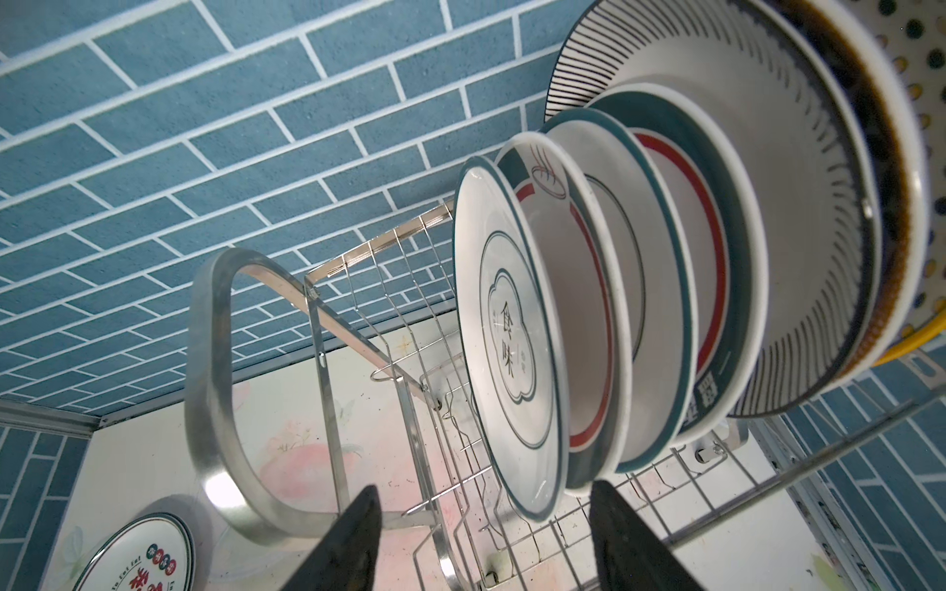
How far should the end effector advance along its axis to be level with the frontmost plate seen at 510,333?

About 10.0 centimeters

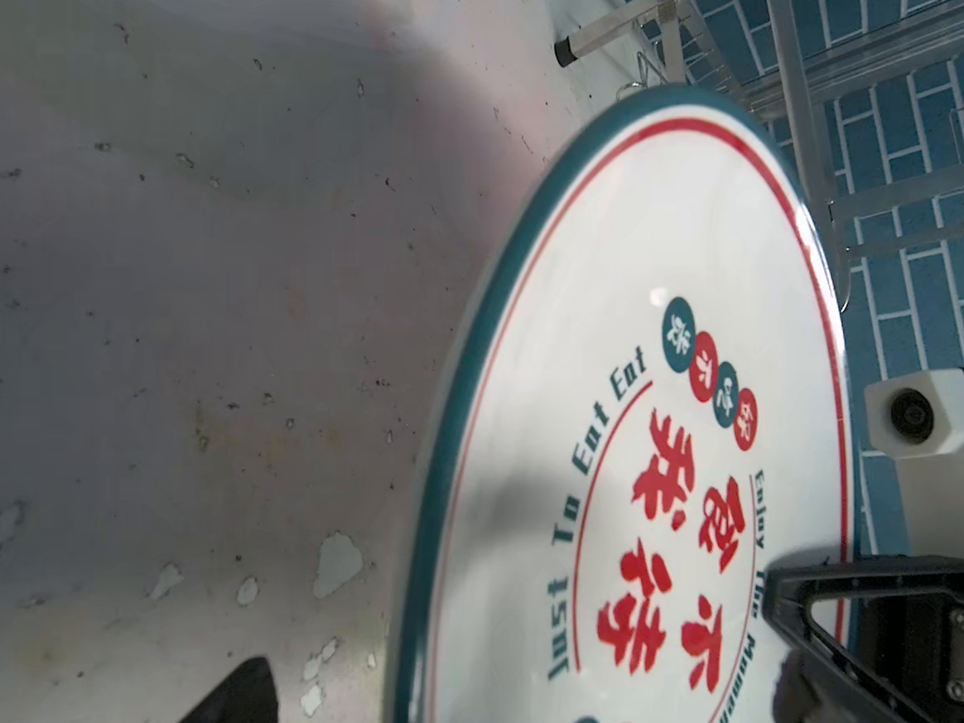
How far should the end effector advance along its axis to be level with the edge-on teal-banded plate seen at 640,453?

About 5.5 centimeters

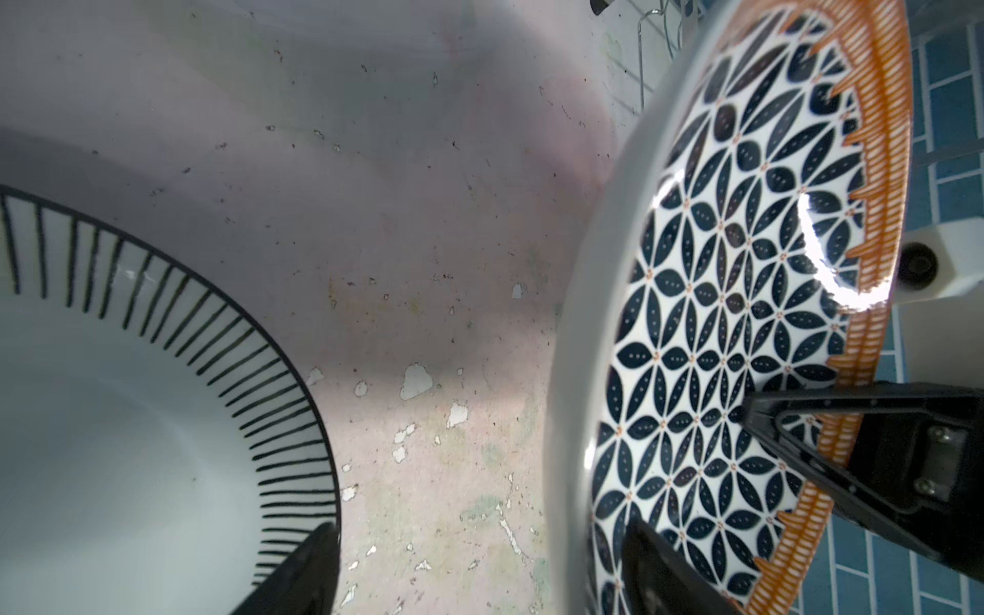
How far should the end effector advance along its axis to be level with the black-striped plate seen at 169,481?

About 2.8 centimeters

